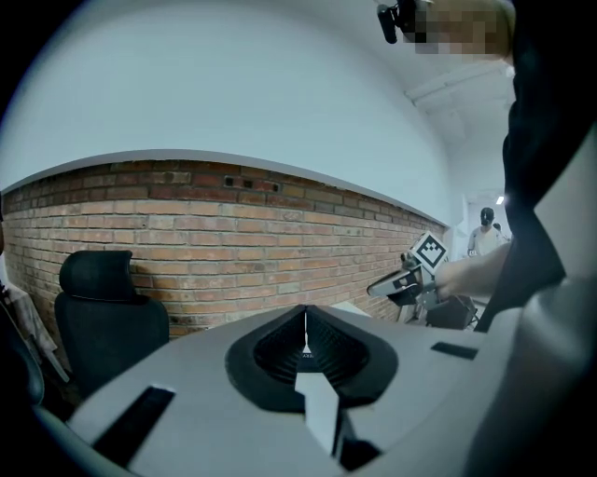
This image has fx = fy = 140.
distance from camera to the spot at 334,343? 7.3 cm
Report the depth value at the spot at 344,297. 84.4 cm
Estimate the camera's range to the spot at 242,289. 56.9 cm
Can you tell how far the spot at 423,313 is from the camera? 159.5 cm
